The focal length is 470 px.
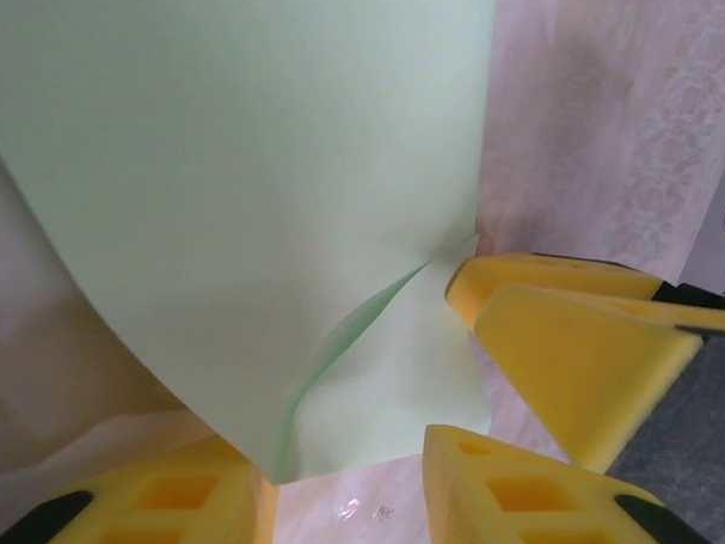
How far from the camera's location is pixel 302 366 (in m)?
0.105

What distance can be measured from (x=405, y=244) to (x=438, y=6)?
2.07 inches

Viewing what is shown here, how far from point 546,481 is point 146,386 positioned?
66 mm

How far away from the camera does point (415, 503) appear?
183 millimetres

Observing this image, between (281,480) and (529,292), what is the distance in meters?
0.062

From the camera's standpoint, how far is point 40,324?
0.064m

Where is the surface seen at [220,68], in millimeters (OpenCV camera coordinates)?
(-21, -30, 68)

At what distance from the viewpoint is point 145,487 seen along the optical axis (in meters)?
0.067

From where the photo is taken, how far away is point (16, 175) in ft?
0.183

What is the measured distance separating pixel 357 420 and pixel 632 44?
6.95 inches

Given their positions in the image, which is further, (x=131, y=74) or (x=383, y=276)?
(x=383, y=276)

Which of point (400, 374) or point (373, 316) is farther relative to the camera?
point (400, 374)

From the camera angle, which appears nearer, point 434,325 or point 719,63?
point 434,325

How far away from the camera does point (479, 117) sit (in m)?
0.124

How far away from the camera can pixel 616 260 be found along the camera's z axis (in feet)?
0.930

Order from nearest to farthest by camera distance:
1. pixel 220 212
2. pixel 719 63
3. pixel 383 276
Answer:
pixel 220 212
pixel 383 276
pixel 719 63

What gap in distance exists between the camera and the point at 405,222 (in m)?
0.114

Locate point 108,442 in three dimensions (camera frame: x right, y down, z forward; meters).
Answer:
(-0.043, 0.029, 0.078)

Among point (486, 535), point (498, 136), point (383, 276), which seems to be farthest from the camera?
point (498, 136)

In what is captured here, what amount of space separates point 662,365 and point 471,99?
0.075 m

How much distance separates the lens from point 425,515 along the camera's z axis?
0.644ft

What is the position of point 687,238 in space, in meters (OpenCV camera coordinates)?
(0.311, -0.032, 0.454)

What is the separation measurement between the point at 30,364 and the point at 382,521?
0.138m
